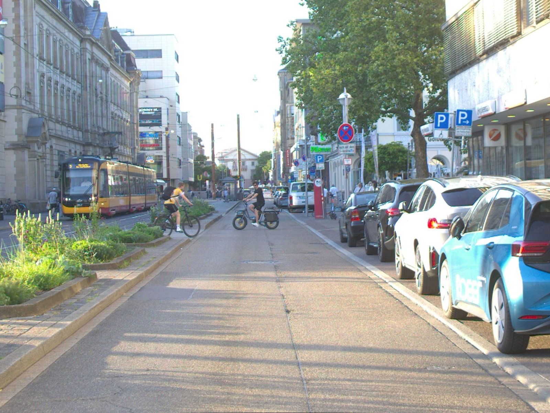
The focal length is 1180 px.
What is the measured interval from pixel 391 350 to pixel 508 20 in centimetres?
2166

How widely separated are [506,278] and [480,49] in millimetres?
25762

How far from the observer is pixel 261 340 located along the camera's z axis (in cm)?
1191

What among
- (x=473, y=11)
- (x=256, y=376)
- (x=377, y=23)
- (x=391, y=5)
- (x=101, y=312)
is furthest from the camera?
(x=391, y=5)

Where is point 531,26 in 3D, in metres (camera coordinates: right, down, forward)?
(6.35, -4.43, 29.19)

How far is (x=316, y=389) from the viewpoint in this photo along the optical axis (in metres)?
9.14

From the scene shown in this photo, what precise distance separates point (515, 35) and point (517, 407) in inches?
926

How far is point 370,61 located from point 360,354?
146 feet

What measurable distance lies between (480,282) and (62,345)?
164 inches

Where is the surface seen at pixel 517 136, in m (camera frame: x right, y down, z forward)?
(6.87, -1.97, 33.35)

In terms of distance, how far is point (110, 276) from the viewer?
62.7 feet

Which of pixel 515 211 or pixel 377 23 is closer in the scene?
pixel 515 211

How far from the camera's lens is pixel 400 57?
5201cm

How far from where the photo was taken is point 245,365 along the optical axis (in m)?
10.3

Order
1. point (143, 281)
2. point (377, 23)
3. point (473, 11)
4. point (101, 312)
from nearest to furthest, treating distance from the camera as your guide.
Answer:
point (101, 312) < point (143, 281) < point (473, 11) < point (377, 23)

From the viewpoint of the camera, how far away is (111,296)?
15.7 metres

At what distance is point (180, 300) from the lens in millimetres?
16228

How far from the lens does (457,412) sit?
819cm

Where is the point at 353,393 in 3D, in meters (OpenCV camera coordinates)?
(0.59, 1.40, 8.89)

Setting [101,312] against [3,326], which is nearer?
[3,326]

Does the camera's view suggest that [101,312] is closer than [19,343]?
No

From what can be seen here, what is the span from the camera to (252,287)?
1836 centimetres

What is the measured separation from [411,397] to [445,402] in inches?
10.6
